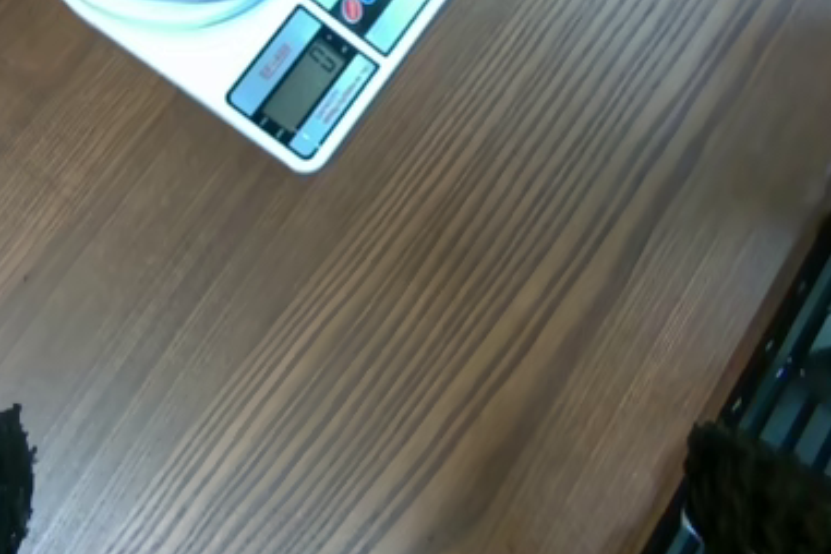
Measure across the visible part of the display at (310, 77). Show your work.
Real size ≈ 5.1 cm
Endpoints: (275, 123), (333, 49)
Size in pixels = √((333 - 275)² + (123 - 49)²) = 94 px
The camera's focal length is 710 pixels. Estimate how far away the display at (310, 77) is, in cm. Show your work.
Depth = focal length × real size / size in pixels = 710 × 5.1 / 94 = 38.5 cm
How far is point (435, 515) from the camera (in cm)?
36.8
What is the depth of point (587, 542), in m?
0.375
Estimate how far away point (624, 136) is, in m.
0.413
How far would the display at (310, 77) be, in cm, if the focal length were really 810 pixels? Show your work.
Depth = focal length × real size / size in pixels = 810 × 5.1 / 94 = 43.9 cm
